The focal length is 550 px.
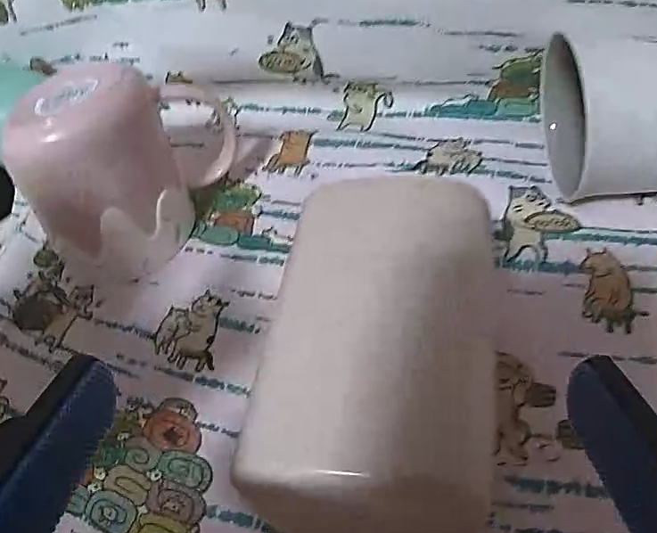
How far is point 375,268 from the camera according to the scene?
0.15 m

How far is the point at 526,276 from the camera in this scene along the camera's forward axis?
0.741 feet

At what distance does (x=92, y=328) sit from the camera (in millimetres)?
248

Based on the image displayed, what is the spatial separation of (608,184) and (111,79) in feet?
0.76

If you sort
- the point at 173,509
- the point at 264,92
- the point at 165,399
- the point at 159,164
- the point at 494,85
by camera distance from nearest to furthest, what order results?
the point at 173,509 → the point at 165,399 → the point at 159,164 → the point at 494,85 → the point at 264,92

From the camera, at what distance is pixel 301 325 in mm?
146

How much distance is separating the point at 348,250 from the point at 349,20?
0.17m

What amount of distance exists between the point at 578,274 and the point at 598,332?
1.25 inches

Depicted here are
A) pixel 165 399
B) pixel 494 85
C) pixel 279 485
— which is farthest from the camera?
pixel 494 85

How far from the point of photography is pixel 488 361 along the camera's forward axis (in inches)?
5.53

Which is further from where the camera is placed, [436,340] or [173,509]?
[173,509]

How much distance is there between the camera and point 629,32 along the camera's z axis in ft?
0.76

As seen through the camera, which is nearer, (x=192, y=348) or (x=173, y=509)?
(x=173, y=509)

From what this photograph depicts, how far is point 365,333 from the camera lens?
139 millimetres

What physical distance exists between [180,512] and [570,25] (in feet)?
0.93

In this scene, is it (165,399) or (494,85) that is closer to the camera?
(165,399)

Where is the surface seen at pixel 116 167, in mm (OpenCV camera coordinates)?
(-95, -43, 229)

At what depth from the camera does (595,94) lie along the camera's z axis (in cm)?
19.4

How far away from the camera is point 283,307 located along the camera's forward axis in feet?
0.51

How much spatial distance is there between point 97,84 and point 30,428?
194 millimetres

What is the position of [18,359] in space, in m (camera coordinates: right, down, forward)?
(-0.153, 0.050, 0.239)

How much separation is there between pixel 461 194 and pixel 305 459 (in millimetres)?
96

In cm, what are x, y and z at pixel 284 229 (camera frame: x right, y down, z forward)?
(-2.2, -1.8, 27.3)
